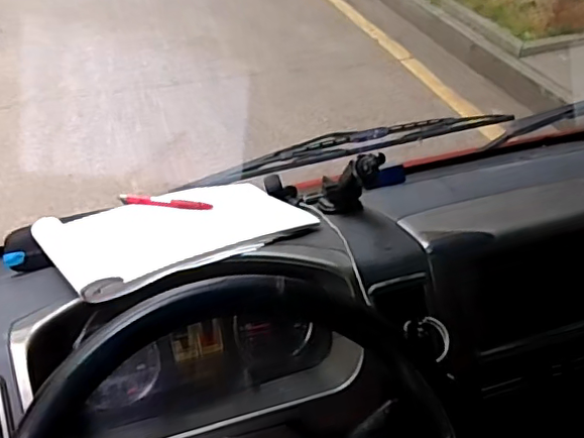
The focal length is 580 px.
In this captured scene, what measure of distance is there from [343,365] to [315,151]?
0.382 m

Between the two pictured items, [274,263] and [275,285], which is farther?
[274,263]

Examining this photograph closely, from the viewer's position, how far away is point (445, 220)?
893 mm

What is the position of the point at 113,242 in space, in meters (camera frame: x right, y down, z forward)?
(-0.219, 0.029, 0.714)

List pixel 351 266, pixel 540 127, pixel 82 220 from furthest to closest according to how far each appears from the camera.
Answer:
pixel 540 127 → pixel 82 220 → pixel 351 266

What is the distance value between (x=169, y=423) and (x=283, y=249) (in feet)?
0.809

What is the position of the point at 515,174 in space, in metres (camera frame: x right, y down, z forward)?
(0.369, -0.074, 0.941)

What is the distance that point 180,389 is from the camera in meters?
0.725

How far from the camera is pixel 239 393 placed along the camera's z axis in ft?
2.379

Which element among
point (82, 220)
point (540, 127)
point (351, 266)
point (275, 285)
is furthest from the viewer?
point (540, 127)

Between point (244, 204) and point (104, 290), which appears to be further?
point (244, 204)

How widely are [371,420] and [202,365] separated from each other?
24.8 cm

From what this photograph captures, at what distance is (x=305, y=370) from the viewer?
2.402 feet

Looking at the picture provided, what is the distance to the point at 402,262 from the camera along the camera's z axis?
691 mm

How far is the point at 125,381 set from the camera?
2.357 ft

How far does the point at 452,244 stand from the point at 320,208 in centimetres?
21.0

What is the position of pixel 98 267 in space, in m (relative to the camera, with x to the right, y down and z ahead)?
(-0.217, 0.055, 0.653)

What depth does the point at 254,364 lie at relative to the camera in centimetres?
74.6

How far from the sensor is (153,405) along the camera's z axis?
70.7cm

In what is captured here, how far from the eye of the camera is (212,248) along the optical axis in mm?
698

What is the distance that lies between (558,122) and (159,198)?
2.589 feet

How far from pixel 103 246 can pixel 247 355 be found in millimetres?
229
